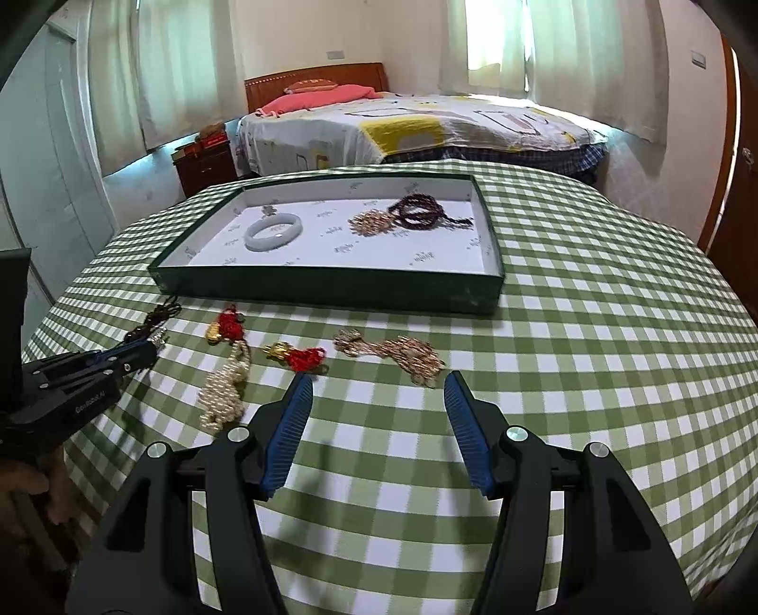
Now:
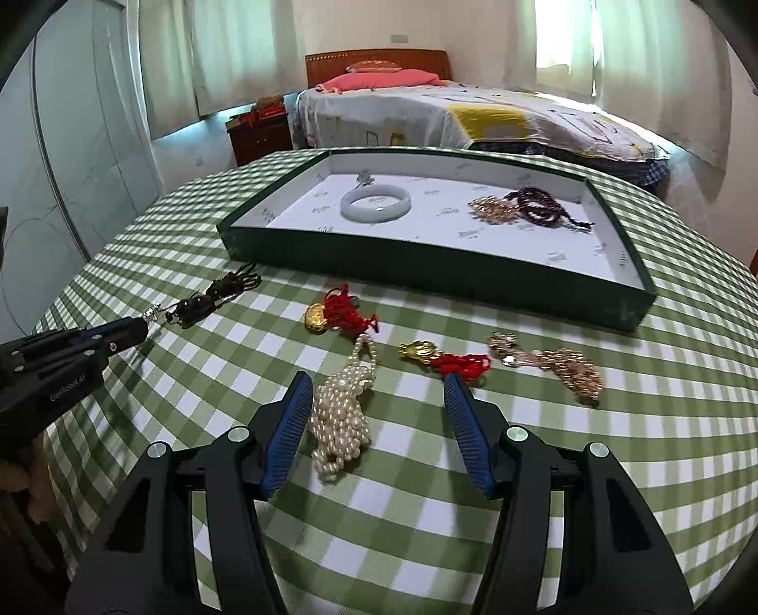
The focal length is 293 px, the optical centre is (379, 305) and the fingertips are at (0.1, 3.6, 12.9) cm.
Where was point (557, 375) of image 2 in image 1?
[395, 361]
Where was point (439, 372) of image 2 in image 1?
[291, 364]
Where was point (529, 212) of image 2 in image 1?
[406, 218]
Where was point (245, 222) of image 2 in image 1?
[169, 262]
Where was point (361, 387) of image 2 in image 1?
[233, 379]
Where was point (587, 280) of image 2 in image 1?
[432, 275]
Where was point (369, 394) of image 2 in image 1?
[243, 385]
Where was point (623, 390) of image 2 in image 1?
[470, 369]
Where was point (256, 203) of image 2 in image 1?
[179, 243]
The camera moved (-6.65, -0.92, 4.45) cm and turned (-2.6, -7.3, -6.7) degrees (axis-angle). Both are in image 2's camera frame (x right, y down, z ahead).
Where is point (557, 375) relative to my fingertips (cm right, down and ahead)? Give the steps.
Same point in image 1: (395, 361)
Lens distortion: too large to triangulate
Depth by eye ≈ 13.3 cm
Right of the camera ≈ 9.6 cm
Down from the camera ≈ 3.8 cm
Offset = (right, down, depth) − fingertips = (9.6, 3.8, 13.3) − (0.1, 3.6, 12.9) = (9.5, 0.2, 0.4) cm
Between the fingers? no
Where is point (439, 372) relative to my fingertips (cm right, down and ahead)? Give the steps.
Same point in image 1: (291, 364)
Lens distortion: small
Without the rotation = (291, 364) rotated by (2.6, 7.3, 6.7) degrees = (326, 341)
Disparity in x = 326 − 439 = -113 px
Pixels from centre = 326 − 379 = -53 px
Depth = (focal length × move right − pixels from centre × move ahead) ÷ disparity = (293 × (-6.65) − (-53) × 4.45) ÷ (-113) = (-1948.45 − (-235.85)) ÷ (-113) = -1712.6 ÷ (-113) = 15.2 cm
Right of the camera ≈ 3.2 cm
Down from the camera ≈ 3.6 cm
Offset = (right, down, depth) − fingertips = (3.2, 3.6, 15.2) − (0.1, 3.6, 12.9) = (3.1, 0.0, 2.3) cm
Between the fingers? no
